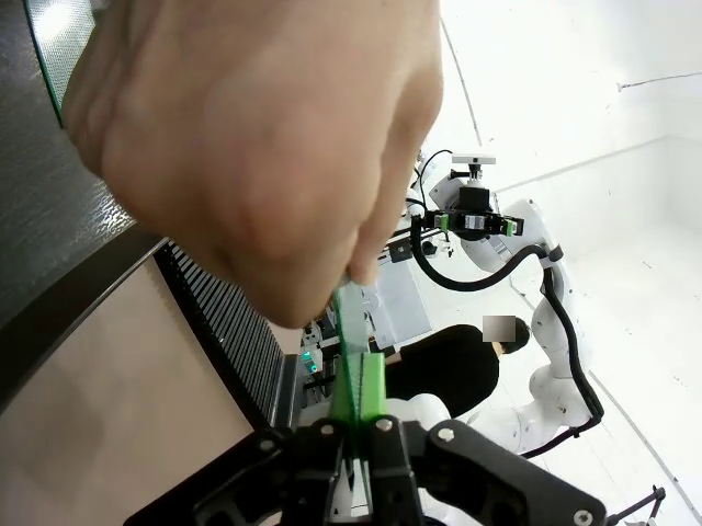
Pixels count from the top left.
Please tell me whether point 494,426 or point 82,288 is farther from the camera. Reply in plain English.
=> I'd go with point 494,426.
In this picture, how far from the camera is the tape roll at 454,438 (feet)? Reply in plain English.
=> I can't answer that: there isn't a tape roll in the photo.
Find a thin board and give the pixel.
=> 350,318
